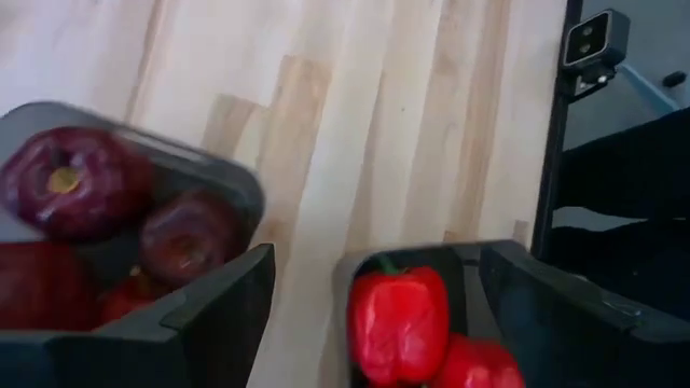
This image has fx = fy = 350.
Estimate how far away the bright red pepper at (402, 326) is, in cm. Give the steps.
True size ≈ 6.9 cm
Opposite edges: (350, 330), (449, 323)
Size in pixels = sqrt((449 - 350)^2 + (330 - 323)^2) = 99 px
Depth = focal length * true size / size in pixels = 350 * 6.9 / 99 = 24.4 cm
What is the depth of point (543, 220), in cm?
35.4
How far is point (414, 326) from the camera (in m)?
0.232
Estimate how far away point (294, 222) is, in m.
0.291
